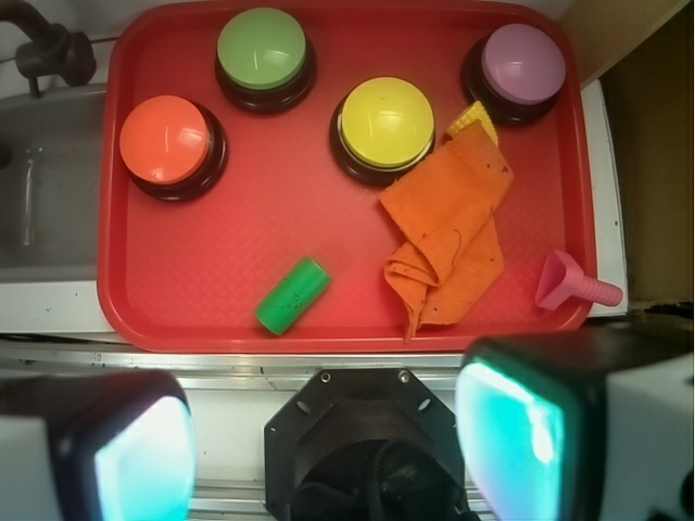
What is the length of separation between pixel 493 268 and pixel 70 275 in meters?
0.355

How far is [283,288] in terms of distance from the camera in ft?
0.884

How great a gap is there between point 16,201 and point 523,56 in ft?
1.515

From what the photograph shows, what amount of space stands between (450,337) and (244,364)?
16.5 centimetres

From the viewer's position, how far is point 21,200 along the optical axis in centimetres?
30.3

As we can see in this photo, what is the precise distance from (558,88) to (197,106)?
0.298m

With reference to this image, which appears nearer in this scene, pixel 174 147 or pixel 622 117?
pixel 174 147

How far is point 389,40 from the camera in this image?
0.311 metres

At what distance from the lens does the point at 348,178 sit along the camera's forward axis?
0.984ft

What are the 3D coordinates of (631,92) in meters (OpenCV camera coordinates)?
(0.282, -0.162, 0.304)

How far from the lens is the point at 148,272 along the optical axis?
0.293m

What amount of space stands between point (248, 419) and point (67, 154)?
0.924 ft

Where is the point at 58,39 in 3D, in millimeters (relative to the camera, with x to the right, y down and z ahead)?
(-227, -189, 269)

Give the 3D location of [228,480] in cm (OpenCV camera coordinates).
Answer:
(-8.2, 17.3, 28.0)

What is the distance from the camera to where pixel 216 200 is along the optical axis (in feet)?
0.974

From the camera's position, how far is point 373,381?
27.3 cm

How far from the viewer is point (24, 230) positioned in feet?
0.985

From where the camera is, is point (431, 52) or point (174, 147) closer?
point (174, 147)

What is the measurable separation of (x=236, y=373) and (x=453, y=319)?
176mm

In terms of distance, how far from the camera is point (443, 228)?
272 mm
